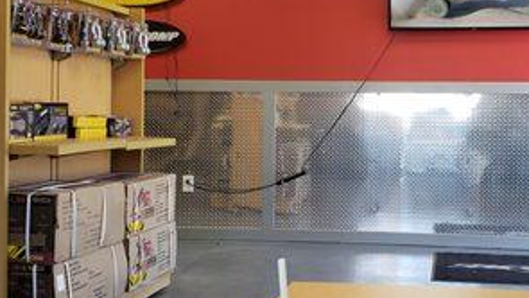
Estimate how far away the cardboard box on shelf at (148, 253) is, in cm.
420.9
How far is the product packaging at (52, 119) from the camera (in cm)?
377.7
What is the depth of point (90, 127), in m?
4.113
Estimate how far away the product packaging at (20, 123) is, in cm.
352.0
